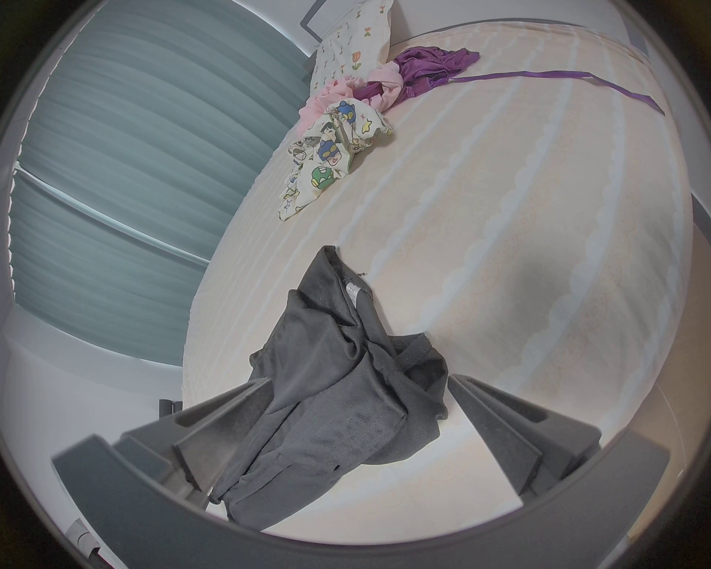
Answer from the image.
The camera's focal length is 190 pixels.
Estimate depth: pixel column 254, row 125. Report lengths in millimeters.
1029 millimeters.

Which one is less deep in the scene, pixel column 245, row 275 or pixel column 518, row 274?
Pixel column 518, row 274.

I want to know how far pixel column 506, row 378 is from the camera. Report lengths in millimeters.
98 millimeters.

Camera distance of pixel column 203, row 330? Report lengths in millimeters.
667 millimeters.

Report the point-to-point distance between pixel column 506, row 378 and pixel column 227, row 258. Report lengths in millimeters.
898 millimeters.

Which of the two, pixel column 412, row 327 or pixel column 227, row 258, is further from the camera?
Pixel column 227, row 258.

